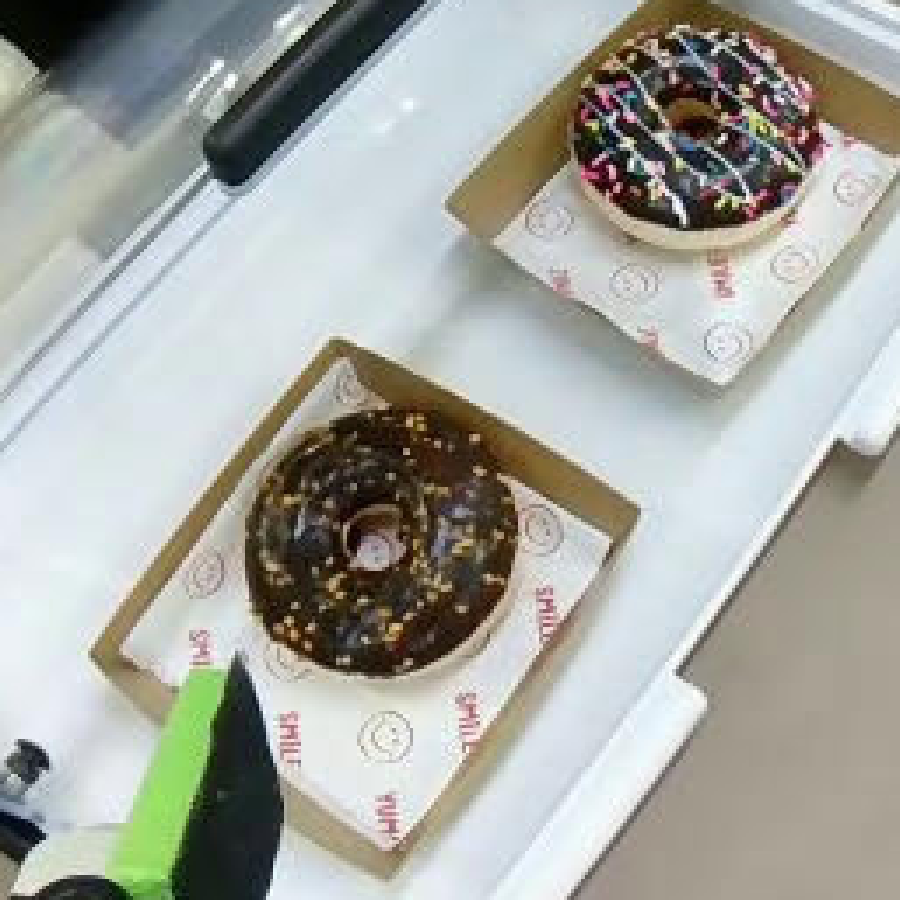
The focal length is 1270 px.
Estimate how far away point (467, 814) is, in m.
0.382
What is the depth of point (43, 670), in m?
0.415
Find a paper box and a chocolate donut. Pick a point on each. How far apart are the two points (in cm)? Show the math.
Paper box: at (376, 754), depth ≈ 39.6 cm
Chocolate donut: at (414, 474), depth ≈ 40.5 cm
Difference across the image ≈ 9.5 cm
Depth difference = 40.5 − 39.6 = 0.9 cm
Distance = √(difference across the image² + depth difference²) = √(9.5² + 0.9²) = 9.5 cm
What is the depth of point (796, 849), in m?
0.375
